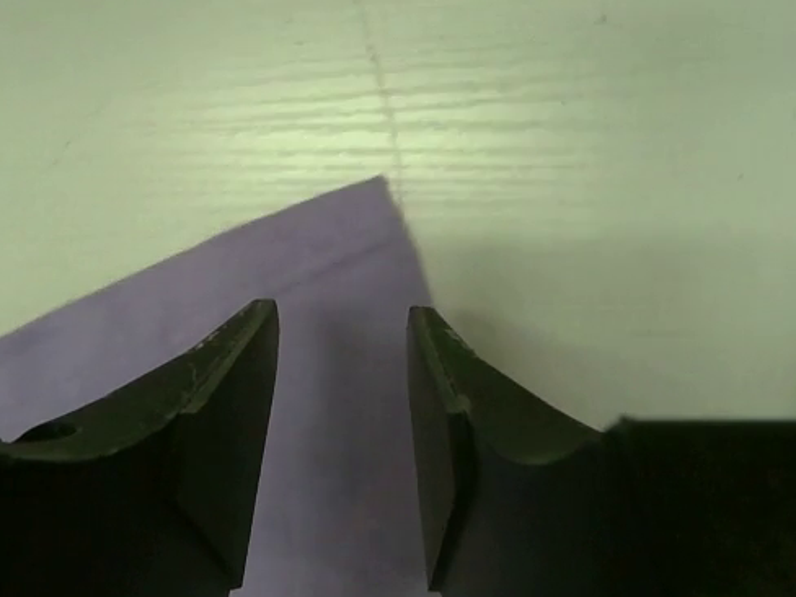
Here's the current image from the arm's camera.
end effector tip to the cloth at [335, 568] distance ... 86 mm
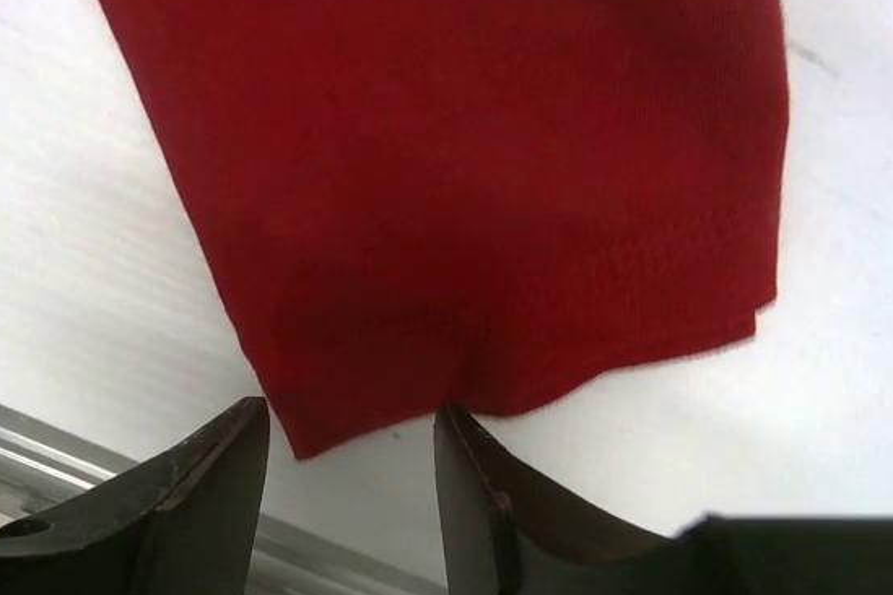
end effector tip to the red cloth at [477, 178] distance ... 62 mm
